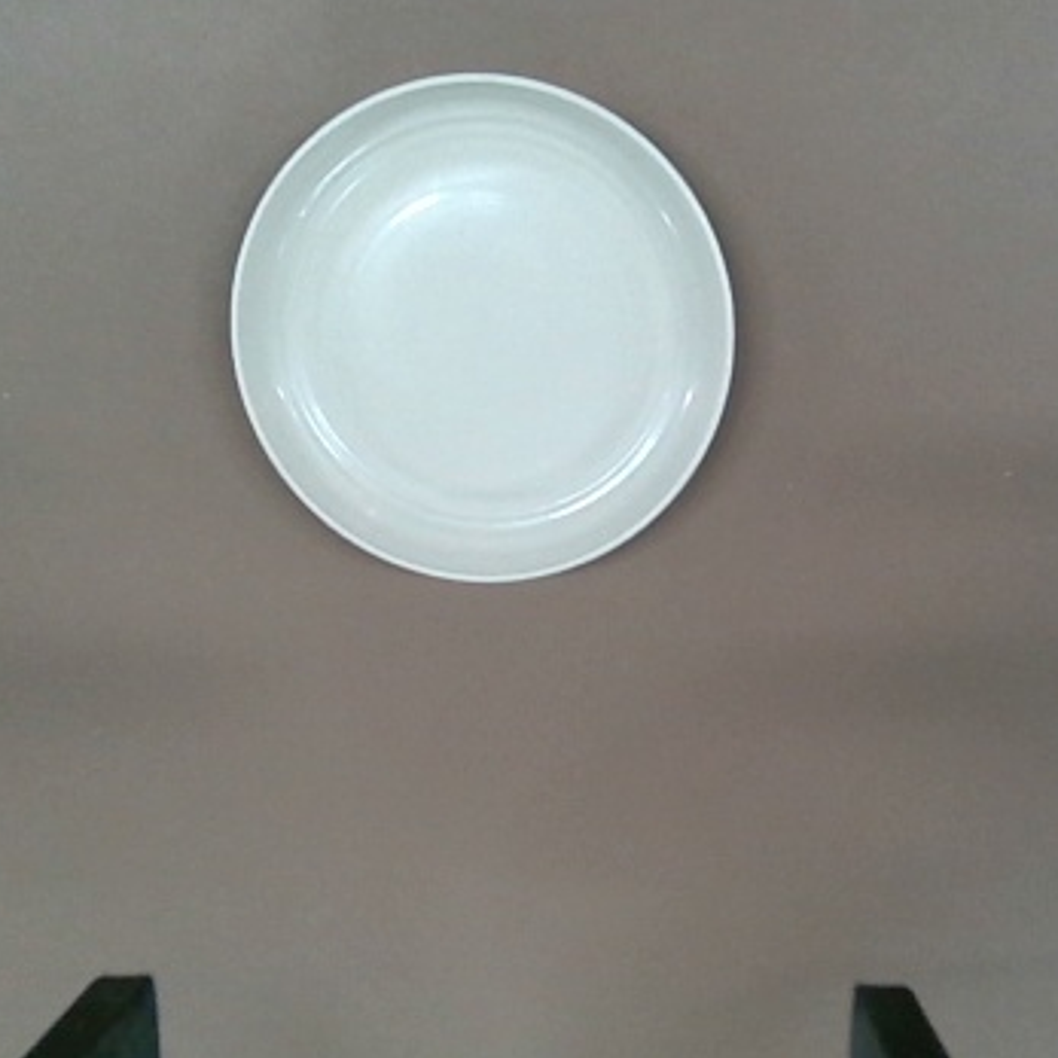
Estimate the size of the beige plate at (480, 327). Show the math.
Physical span ~ 19.9 cm
Opposite edges: (483, 74), (483, 580)
Span in pixels = 580 - 74 = 506 px
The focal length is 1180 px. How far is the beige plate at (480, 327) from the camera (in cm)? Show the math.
Depth = focal length * physical span / span in pixels = 1180 * 19.9 / 506 = 46.4 cm
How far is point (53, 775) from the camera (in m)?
0.558
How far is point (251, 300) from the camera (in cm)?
46.4
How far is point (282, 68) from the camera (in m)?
0.454
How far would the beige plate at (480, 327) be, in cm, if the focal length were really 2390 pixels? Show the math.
Depth = focal length * physical span / span in pixels = 2390 * 19.9 / 506 = 94.0 cm
